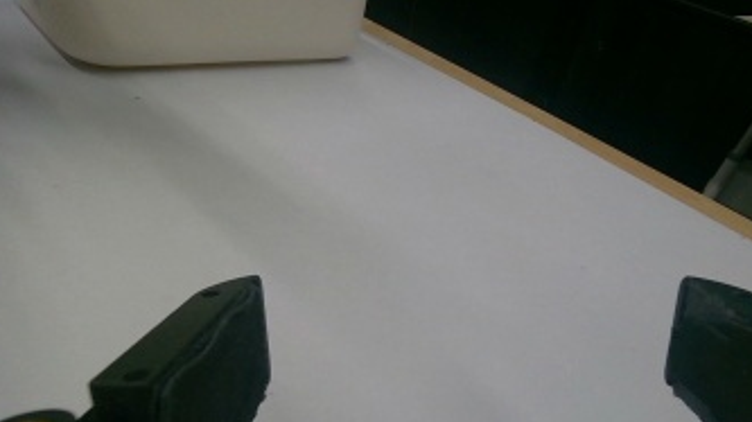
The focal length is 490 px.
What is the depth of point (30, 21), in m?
0.361
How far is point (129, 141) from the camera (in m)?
0.273
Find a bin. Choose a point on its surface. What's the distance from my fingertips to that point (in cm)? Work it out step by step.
Where the fingertips would meet: at (464, 297), depth ~ 11.2 cm
Bin: at (197, 28), depth ~ 34.8 cm
Ahead = object depth - fingertip depth = 34.8 - 11.2 = 23.6 cm
Right of the fingertips ~ -17.2 cm
Down from the fingertips ~ -17.8 cm
Distance = sqrt(ahead**2 + right**2 + down**2) = sqrt(23.6**2 + (-17.2)**2 + (-17.8)**2) = 34.2 cm
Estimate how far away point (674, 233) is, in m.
0.344
